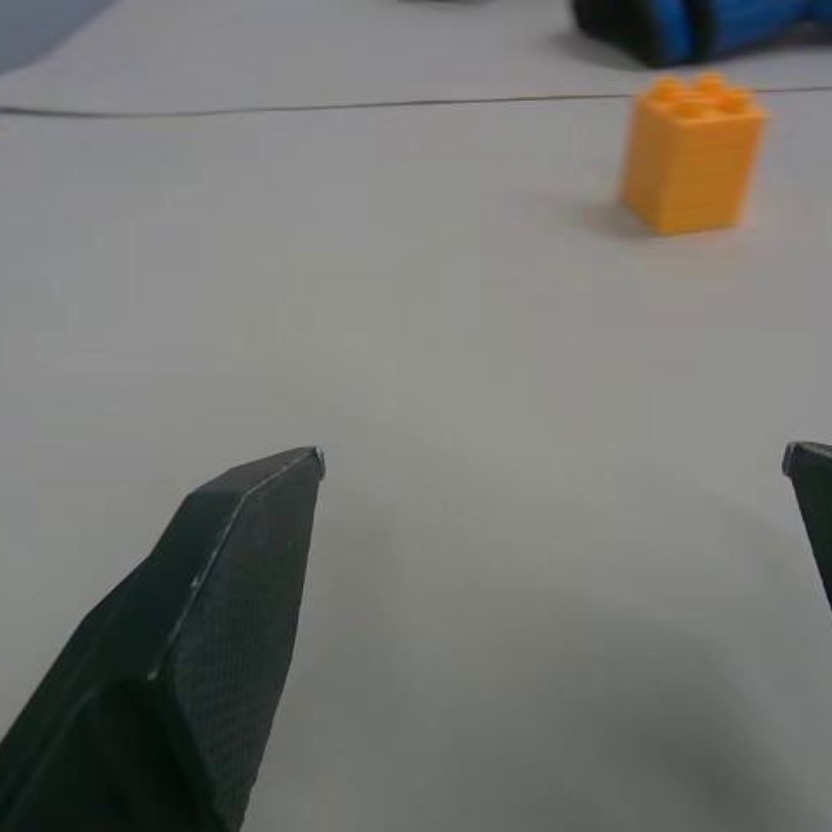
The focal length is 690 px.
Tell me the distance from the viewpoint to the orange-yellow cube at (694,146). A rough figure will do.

approx. 20 centimeters

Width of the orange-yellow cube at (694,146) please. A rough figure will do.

approx. 4 centimeters

